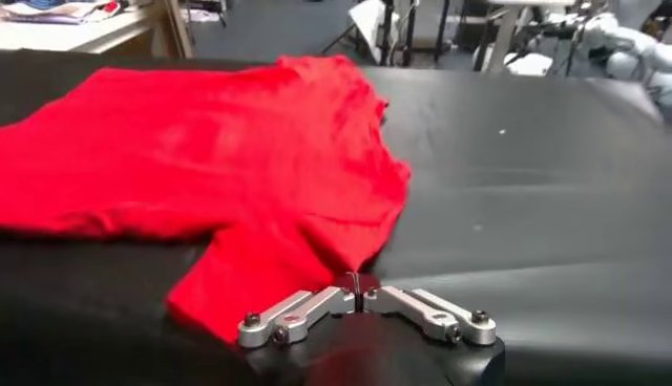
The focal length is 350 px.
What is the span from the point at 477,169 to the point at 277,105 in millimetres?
293

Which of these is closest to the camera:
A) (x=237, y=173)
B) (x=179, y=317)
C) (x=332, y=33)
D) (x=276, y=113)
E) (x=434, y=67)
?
(x=179, y=317)

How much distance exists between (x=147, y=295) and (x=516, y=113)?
56.0 cm

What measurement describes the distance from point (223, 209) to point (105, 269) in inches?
4.37

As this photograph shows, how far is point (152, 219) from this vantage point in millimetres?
328

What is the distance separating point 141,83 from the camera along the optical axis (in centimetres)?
57.1

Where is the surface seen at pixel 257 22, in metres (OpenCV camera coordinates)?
(-0.984, -2.159, 4.210)

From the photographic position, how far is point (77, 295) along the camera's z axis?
10.93 inches

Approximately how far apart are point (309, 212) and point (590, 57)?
6.596ft

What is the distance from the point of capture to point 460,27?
3611mm

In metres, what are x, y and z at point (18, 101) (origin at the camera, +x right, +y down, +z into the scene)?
(-0.503, -0.154, 0.539)

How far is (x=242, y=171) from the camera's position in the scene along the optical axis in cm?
39.1

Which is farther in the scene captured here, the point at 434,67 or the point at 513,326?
the point at 434,67

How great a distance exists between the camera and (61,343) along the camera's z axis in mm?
258

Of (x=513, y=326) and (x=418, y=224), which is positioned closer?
(x=513, y=326)

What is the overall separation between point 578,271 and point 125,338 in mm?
381

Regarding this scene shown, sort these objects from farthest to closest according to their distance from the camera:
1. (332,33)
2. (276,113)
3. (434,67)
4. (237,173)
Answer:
(332,33), (434,67), (276,113), (237,173)

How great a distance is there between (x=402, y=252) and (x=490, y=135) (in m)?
0.27

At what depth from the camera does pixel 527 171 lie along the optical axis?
42.7 cm

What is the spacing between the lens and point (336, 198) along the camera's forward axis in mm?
366

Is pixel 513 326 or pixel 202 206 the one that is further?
pixel 202 206

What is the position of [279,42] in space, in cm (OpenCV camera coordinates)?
(-60.9, -163.4, 359.8)

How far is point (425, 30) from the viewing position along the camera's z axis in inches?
138.03
